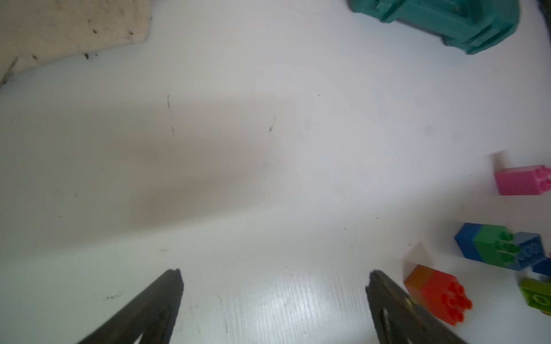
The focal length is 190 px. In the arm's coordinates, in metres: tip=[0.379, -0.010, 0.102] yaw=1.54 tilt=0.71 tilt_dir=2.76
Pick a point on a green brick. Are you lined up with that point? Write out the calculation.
Green brick: pixel (496, 247)
Spot straight below the gripper: (247, 247)
Error right in the image: about 0.275 m
Error up in the image: about -0.008 m
Image right, in the arm's axes = (cos(yaw), sin(yaw)) = (cos(1.54), sin(1.54)) = (0.031, 1.000)
Image up, in the arm's axes = (-sin(yaw), cos(yaw)) = (-1.000, 0.031)
Move = error right * image right + error up * image up = 0.275 * (0.031, 1.000) + (-0.008) * (-1.000, 0.031) = (0.017, 0.275) m
New position = tip + move = (0.379, -0.010) + (0.017, 0.275) = (0.396, 0.265) m
Distance to move = sqrt(0.017^2 + 0.275^2) = 0.276 m
Lined up (within 0.02 m)? 0.276 >= 0.02, so no
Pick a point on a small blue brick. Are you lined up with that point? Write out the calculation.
Small blue brick: pixel (465, 235)
Spot straight below the gripper: (247, 247)
Error right in the image: about 0.275 m
Error up in the image: about 0.002 m
Image right, in the arm's axes = (cos(yaw), sin(yaw)) = (cos(1.54), sin(1.54)) = (0.031, 1.000)
Image up, in the arm's axes = (-sin(yaw), cos(yaw)) = (-1.000, 0.031)
Move = error right * image right + error up * image up = 0.275 * (0.031, 1.000) + 0.002 * (-1.000, 0.031) = (0.007, 0.275) m
New position = tip + move = (0.379, -0.010) + (0.007, 0.275) = (0.386, 0.265) m
Distance to move = sqrt(0.007^2 + 0.275^2) = 0.275 m
Lined up (within 0.02 m)? 0.275 >= 0.02, so no
